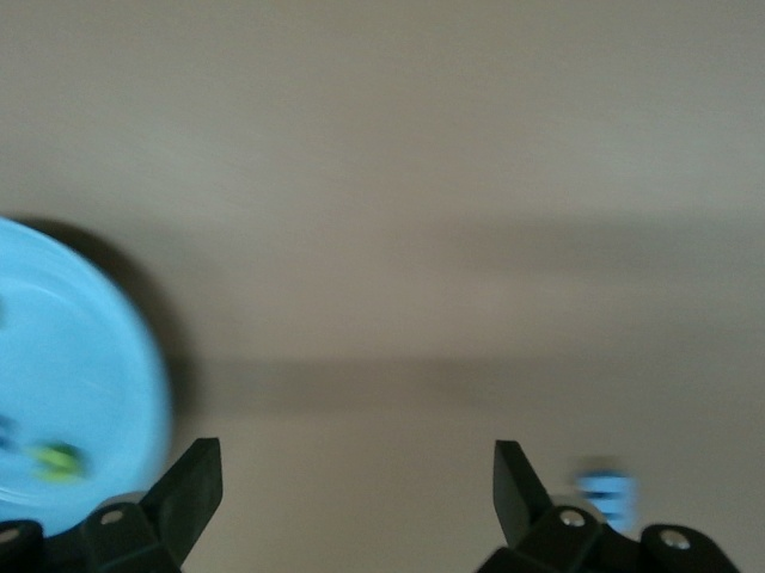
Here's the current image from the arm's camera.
Looking down the gripper's axis, the fingertips are behind the blue plate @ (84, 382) by 4.3 inches.
From the hand's current position, the blue plate is to the left.
